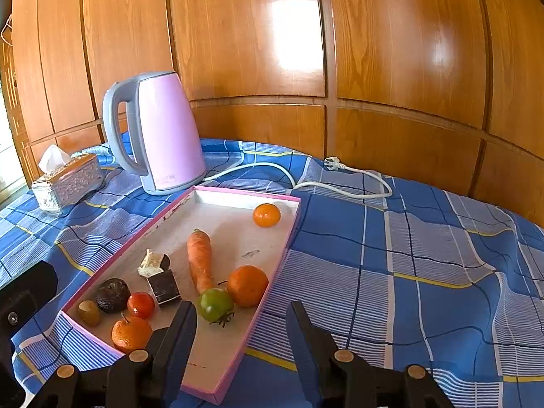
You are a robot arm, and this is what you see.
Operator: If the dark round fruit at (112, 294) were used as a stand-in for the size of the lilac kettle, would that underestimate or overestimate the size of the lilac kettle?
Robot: underestimate
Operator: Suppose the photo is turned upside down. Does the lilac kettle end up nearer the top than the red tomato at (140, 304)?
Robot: no
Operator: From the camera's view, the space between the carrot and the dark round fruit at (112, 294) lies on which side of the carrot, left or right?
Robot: left
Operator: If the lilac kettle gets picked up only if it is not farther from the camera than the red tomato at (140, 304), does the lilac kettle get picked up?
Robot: no
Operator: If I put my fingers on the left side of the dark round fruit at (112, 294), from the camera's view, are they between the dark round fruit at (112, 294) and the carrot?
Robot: no
